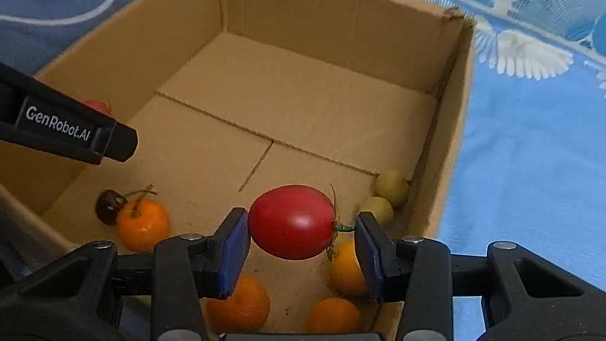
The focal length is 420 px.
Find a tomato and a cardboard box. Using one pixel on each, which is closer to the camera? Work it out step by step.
Tomato: at (293, 222), depth: about 13.5 cm
Cardboard box: at (252, 77), depth: about 43.4 cm
Depths: 13.5 < 43.4
Closer to the camera: tomato
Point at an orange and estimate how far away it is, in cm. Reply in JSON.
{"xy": [333, 315], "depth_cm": 22.4}
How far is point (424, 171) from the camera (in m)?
0.313
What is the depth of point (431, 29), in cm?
38.2
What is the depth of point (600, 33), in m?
0.521
